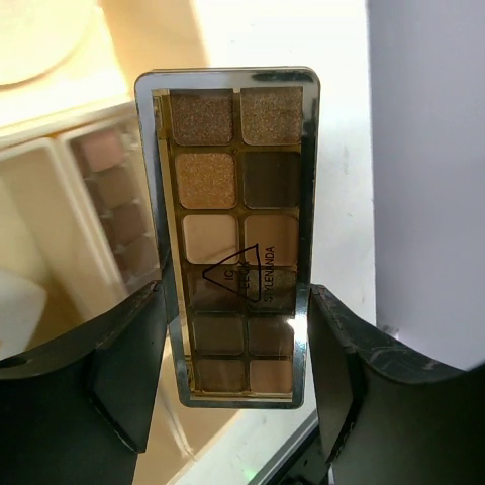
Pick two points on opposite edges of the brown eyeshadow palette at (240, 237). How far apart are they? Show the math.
True size ≈ 5.1 cm
Edge pixels: (158, 237), (311, 237)
Size in the image = 311 - 158 = 153 px
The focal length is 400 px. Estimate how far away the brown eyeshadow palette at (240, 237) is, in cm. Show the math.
Depth = focal length · true size / size in the image = 400 · 5.1 / 153 = 13.3 cm
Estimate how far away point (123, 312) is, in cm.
10.9
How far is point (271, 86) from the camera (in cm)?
11.2
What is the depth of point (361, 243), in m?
0.45
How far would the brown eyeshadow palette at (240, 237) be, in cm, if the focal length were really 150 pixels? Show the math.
Depth = focal length · true size / size in the image = 150 · 5.1 / 153 = 5.0 cm
